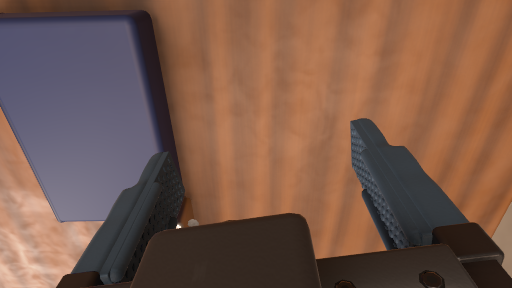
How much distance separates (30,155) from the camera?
288 mm

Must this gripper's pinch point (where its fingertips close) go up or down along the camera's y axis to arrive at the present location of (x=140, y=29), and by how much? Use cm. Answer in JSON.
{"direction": "up", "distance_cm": 10.2}

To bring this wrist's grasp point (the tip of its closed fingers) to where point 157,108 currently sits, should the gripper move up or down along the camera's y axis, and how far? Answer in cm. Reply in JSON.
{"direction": "up", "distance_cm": 4.1}

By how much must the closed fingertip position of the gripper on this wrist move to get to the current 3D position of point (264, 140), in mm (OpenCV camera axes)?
(7, -12, 178)

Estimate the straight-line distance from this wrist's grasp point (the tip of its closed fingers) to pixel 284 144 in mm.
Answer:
183

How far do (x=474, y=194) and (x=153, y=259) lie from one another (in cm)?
44.3

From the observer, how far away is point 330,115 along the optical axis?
1.049 ft

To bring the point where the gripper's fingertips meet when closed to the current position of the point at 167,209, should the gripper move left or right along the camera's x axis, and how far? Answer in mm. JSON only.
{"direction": "left", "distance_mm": 46}

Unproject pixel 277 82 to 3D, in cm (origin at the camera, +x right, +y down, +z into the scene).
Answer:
(2.2, -6.4, 30.1)

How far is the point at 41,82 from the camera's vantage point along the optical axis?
0.822ft

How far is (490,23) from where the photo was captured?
0.272 m

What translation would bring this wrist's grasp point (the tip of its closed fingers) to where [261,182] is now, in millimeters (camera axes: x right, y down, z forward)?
(4, 41, 209)

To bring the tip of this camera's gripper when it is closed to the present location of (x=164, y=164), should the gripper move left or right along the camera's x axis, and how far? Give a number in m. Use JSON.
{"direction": "left", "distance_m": 0.049}

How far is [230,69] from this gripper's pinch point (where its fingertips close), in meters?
0.162

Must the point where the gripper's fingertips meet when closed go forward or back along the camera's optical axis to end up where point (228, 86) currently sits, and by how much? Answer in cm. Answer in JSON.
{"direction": "forward", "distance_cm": 14.6}

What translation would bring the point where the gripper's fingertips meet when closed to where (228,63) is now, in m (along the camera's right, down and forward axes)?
(-0.031, -0.088, 0.133)

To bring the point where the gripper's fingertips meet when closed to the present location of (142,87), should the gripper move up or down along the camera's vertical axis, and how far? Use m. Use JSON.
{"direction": "up", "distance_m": 0.057}

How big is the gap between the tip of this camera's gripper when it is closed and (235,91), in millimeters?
163

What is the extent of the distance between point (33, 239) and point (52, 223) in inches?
1.98
